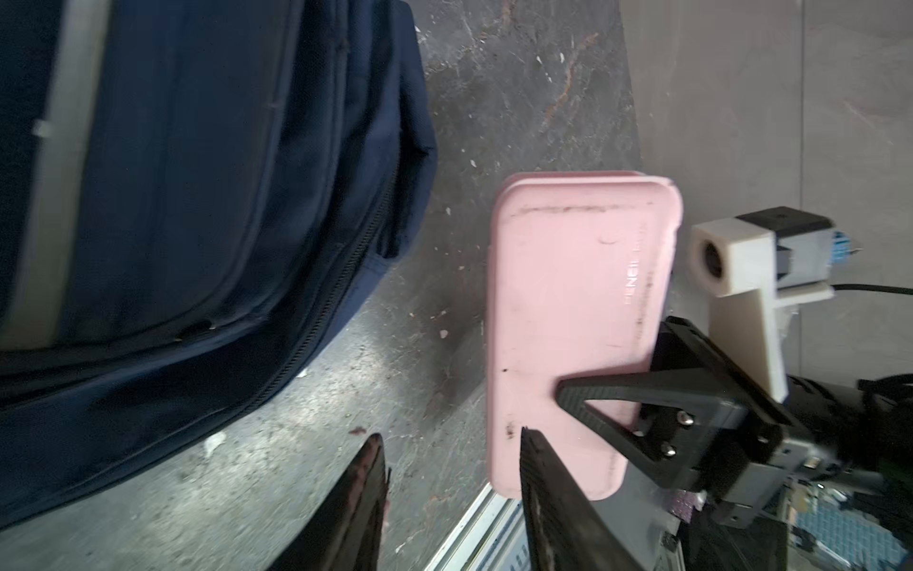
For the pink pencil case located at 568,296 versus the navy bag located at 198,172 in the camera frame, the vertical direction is down.
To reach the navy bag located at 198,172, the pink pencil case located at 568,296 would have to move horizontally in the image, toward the left.
